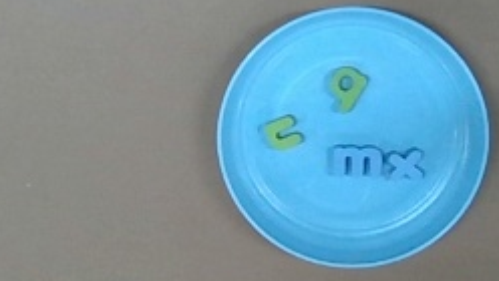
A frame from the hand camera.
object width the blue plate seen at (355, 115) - 20.0 centimeters
